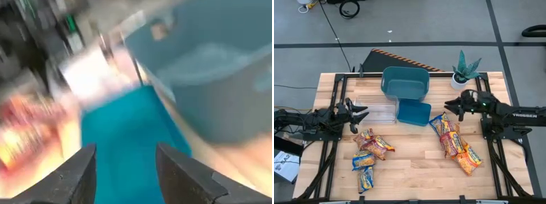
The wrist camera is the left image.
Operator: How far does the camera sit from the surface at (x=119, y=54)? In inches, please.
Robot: 26.0 inches
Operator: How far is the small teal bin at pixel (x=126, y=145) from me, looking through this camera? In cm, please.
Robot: 35.6 centimeters
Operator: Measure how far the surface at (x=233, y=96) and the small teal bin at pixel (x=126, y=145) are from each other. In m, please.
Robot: 0.181 meters
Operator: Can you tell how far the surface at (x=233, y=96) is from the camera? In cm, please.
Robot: 23.4 centimeters
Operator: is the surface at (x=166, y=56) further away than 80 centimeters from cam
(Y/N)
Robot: N
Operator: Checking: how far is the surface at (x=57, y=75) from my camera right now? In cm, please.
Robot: 66.6 centimeters
